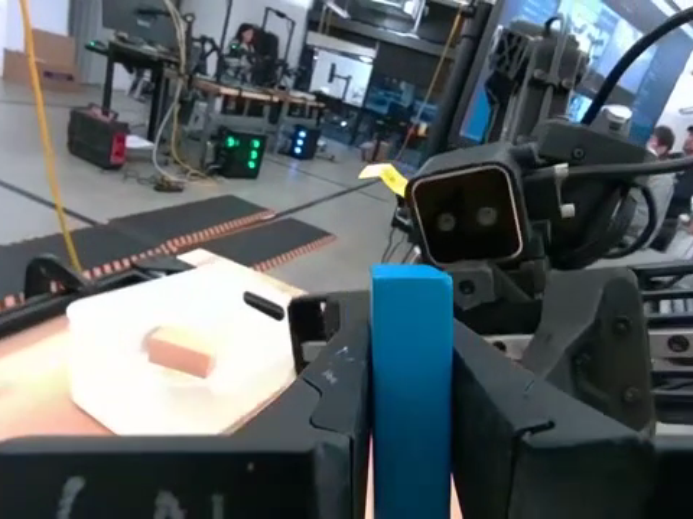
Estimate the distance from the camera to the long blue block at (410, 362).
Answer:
Approximately 0.08 m
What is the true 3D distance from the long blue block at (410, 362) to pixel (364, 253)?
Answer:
Approximately 3.31 m
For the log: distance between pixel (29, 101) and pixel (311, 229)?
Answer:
Approximately 3.51 m
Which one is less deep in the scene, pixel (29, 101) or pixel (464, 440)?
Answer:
Pixel (464, 440)
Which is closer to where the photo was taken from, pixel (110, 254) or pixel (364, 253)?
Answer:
Pixel (110, 254)
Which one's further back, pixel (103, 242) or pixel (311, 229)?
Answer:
Pixel (311, 229)
